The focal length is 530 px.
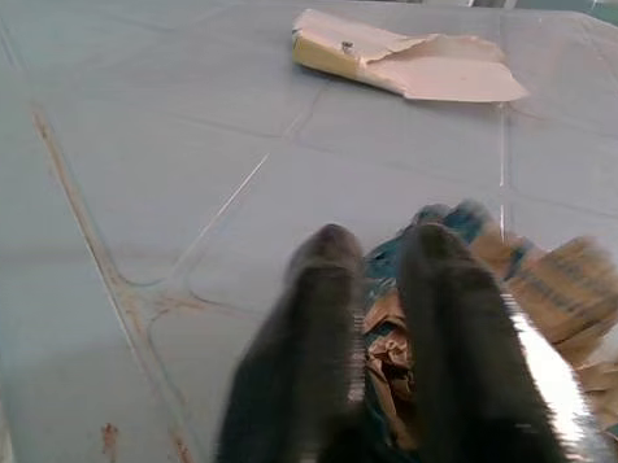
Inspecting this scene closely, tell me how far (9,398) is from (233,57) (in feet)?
0.82

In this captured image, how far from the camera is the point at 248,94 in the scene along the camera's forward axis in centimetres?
29.0

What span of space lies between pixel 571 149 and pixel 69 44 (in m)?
0.29

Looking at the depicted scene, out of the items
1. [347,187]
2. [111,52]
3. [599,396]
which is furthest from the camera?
[111,52]

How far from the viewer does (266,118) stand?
271 mm

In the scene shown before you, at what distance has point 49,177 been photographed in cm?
19.5

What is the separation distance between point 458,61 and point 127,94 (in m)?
0.25

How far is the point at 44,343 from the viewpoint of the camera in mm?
139

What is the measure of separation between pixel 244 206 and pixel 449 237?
0.12 metres

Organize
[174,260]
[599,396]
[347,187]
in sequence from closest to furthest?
1. [599,396]
2. [174,260]
3. [347,187]

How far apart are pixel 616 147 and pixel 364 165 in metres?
0.18

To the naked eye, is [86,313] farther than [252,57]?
No

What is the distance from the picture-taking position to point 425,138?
27.9 centimetres

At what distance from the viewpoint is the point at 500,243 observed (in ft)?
0.43

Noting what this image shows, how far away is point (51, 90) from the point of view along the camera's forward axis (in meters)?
0.25

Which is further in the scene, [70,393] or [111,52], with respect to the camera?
[111,52]

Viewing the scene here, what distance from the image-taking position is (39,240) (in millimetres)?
168

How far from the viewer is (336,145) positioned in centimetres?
25.7

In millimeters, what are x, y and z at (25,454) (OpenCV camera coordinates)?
(-59, 46, 114)

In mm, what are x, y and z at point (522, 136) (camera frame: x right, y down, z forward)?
(126, -56, 304)

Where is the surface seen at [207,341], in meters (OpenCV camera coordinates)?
(-0.027, 0.029, 0.145)

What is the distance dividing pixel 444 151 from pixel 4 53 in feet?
0.76

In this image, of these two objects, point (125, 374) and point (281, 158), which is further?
point (281, 158)
